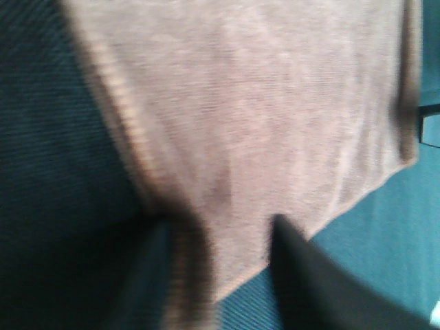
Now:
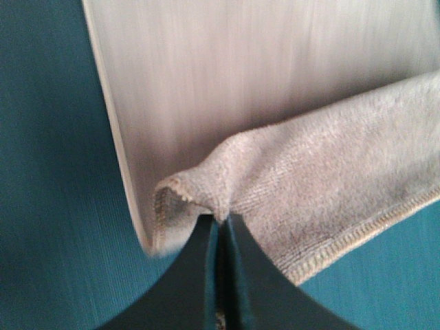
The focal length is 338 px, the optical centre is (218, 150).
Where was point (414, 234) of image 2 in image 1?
[369, 219]
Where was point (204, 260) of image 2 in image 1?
on the gripper
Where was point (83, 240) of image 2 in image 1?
out of view
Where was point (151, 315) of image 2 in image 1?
on the gripper
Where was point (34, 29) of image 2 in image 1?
out of view
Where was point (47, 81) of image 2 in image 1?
out of view
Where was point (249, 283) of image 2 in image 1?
on the gripper
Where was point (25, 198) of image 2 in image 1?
out of view
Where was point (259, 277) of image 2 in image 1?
on the gripper
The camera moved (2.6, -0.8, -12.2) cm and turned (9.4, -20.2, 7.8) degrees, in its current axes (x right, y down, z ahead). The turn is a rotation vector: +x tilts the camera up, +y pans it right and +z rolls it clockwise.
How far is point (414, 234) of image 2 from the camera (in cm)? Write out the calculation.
In image 1: (369, 219)
Lens distortion: small
With the camera's turn undone = (369, 219) rotated by (-9.4, 20.2, -7.8) degrees = (579, 270)
Disparity in x = 579 - 414 = 165 px
Pixels from centre = 579 - 218 = 361 px
Depth = (focal length × move right - pixels from centre × move ahead) / disparity = (338 × 2.6 - 361 × (-12.2)) / 165 = (878.8 - (-4404.2)) / 165 = 5283 / 165 = 32.0 cm
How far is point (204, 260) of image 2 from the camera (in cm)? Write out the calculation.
In image 1: it moves with the camera, so can't triangulate
Estimated depth ≈ 8.6 cm
